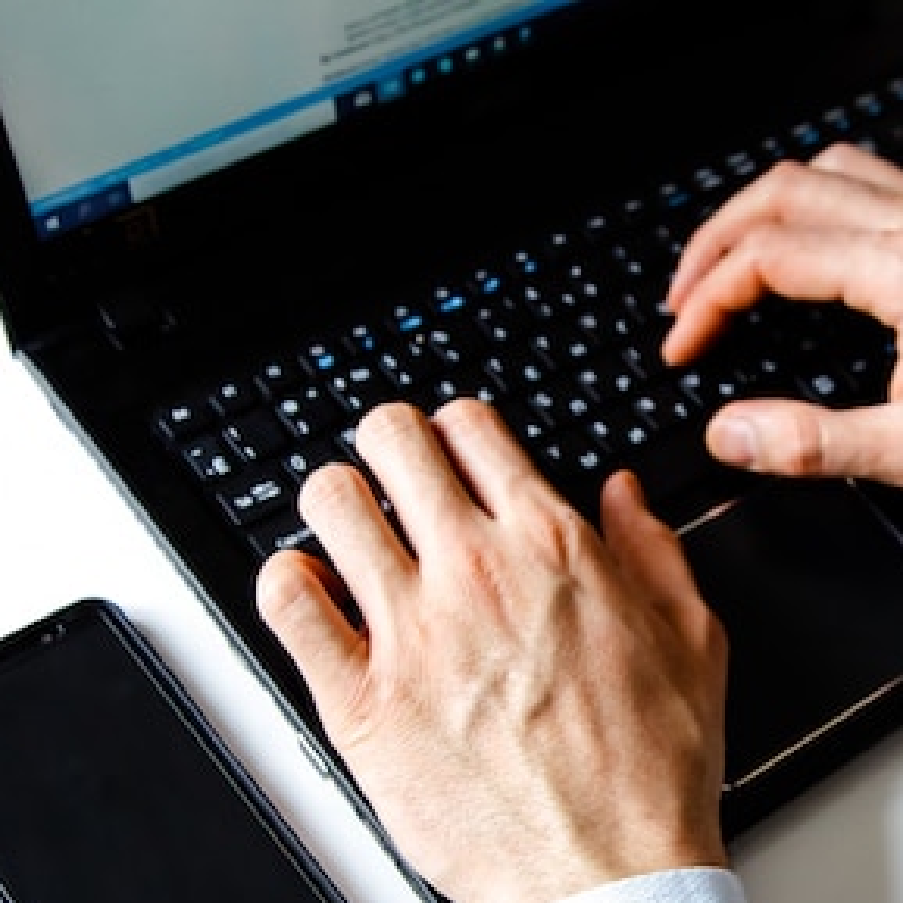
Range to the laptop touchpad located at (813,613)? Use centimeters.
The laptop touchpad located at (813,613) appears at a camera distance of 78.4 cm.
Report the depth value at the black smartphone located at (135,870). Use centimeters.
The distance between the lens and the black smartphone located at (135,870) is 71.3 cm.
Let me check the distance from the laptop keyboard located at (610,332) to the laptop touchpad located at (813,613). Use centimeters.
The laptop keyboard located at (610,332) and the laptop touchpad located at (813,613) sit about 11.1 cm from each other.
